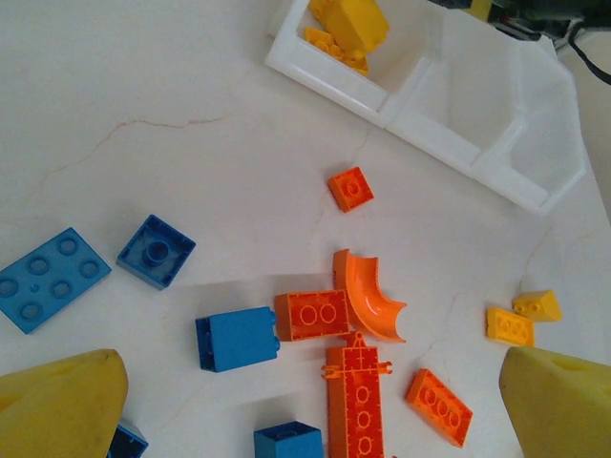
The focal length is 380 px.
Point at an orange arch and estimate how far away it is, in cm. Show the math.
Position in the image: (372, 312)
Edges: (340, 251), (396, 342)
Span in the image = √((396 − 340)² + (342 − 251)²) = 107 px
Actual span ≈ 8.4 cm
Depth = focal length × actual span ÷ span in the image = 380 × 8.4 ÷ 107 = 29.8 cm
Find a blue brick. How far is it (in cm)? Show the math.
Position in the image: (52, 276)
Edges: (29, 254), (67, 304)
Span in the image = √((67 − 29)² + (304 − 254)²) = 63 px
Actual span ≈ 3.1 cm
Depth = focal length × actual span ÷ span in the image = 380 × 3.1 ÷ 63 = 18.7 cm
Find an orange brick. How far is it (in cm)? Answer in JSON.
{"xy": [430, 396], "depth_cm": 30.8}
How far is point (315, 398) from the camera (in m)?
0.27
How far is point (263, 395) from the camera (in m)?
0.25
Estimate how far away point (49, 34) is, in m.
0.23
